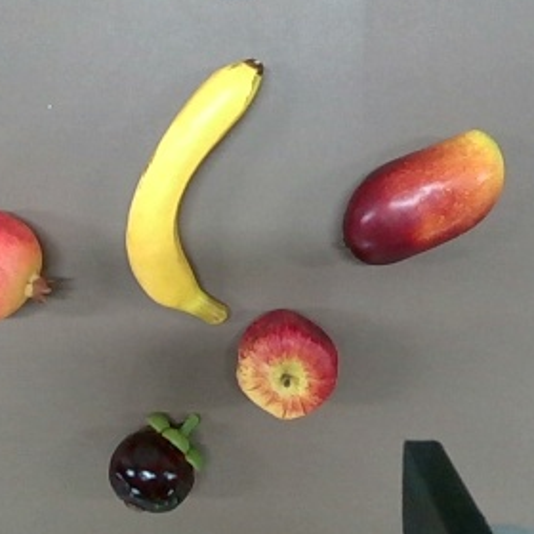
Q1. From this view, does the dark purple fruit at (x=157, y=460) appear wider than 4.2 cm?
A1. yes

Q2. Imagine sliding the banana at (x=161, y=264) to where the dark purple fruit at (x=157, y=460) is: how far left/right, up/down and forward/back does it go, by the camera's axes?
A2. left by 0.3 cm, down by 13.8 cm, forward by 0.4 cm

